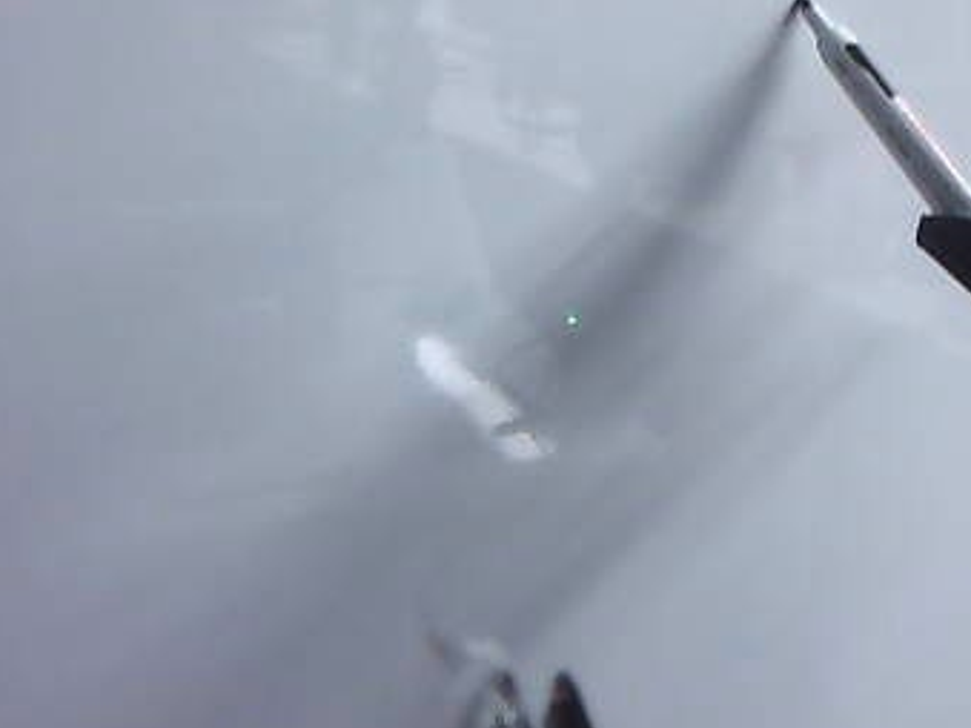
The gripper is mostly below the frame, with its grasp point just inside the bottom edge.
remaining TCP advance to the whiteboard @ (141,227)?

0.245 m

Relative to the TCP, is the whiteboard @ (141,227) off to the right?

No

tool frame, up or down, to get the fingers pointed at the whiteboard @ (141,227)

Down

